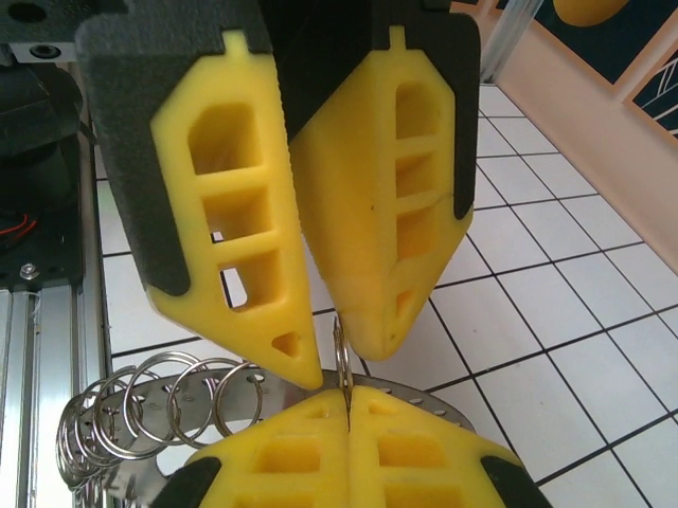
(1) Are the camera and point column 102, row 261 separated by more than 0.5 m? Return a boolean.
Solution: false
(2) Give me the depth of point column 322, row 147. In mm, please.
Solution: 92
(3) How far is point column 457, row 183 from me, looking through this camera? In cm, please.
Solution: 9
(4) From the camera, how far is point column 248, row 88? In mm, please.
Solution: 63
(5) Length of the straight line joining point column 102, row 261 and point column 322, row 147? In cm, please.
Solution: 35
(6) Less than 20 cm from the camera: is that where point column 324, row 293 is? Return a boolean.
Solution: false
